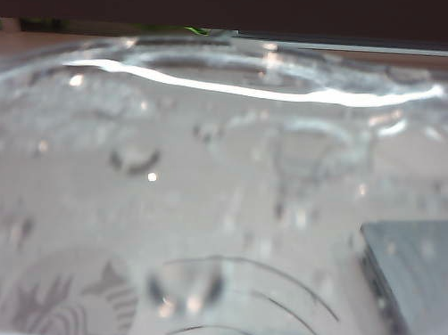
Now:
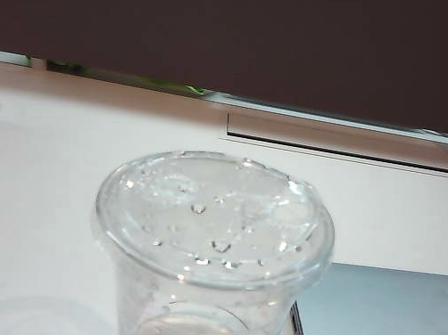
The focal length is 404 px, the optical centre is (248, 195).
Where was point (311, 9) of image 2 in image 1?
out of view
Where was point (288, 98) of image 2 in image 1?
[309, 27]
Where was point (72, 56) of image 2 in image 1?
[47, 9]
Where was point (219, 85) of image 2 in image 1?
[225, 22]
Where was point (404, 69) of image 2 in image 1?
out of view
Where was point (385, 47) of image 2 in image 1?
out of view
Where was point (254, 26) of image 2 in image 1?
out of view
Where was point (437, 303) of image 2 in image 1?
out of view
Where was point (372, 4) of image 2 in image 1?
out of view
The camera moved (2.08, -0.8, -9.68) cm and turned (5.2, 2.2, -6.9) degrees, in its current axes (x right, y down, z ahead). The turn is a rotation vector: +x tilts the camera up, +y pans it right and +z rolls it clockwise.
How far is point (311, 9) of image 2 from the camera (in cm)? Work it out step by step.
Match in image 1: out of view, so can't triangulate
Depth by eye ≈ 61.5 cm
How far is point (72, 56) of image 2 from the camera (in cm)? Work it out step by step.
Match in image 1: (47, 9)
Lens distortion: small
Without the rotation = (47, 9) rotated by (-5.2, -2.2, 6.9) degrees = (57, 26)
Parallax in y = 26 - 56 = -30 px
Pixels from centre = 26 - 195 = -169 px
Depth = (focal length × move down - pixels from centre × move ahead) / parallax = (404 × (-0.8) - (-169) × (-9.68)) / (-30) = (-323.2 - 1635.92) / (-30) = -1959.12 / (-30) = 65.3 cm
